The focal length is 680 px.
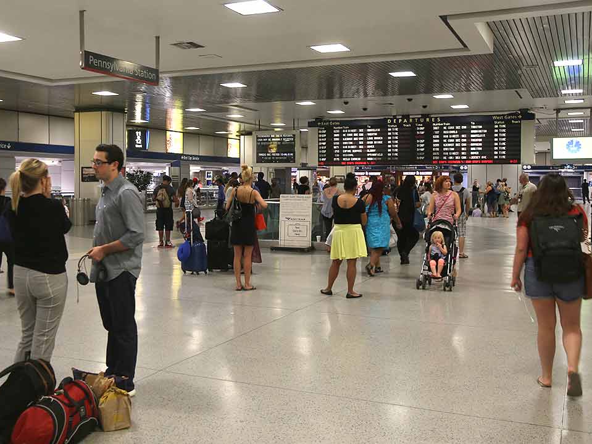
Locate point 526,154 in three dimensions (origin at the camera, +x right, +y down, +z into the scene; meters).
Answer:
(6.23, -1.83, 18.47)

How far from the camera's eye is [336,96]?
16.7 m

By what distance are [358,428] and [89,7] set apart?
6628 mm

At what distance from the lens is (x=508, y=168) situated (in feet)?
89.3

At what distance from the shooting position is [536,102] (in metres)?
17.8

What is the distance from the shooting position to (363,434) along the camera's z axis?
399 cm

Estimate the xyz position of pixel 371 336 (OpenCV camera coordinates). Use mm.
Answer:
(730, 1099, 6539)

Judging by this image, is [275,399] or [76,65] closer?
[275,399]

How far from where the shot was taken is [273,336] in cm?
646

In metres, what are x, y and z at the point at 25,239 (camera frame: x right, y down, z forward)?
(-1.71, 0.11, 4.24)

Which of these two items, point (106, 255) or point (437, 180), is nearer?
point (106, 255)

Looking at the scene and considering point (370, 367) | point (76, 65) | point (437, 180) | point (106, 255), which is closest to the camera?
point (106, 255)

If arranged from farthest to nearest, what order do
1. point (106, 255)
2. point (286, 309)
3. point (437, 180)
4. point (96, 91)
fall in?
point (96, 91)
point (437, 180)
point (286, 309)
point (106, 255)

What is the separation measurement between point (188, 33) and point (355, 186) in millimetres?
3688

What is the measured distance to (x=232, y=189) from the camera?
9307 mm

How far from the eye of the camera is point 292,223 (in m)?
14.4

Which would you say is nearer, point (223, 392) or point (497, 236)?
point (223, 392)

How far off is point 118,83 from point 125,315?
11.5 m

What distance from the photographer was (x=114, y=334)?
4.59 m

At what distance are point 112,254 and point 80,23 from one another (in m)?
5.52

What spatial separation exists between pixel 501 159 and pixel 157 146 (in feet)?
55.0

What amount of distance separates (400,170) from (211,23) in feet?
79.5

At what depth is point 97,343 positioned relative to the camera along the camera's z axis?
6103mm
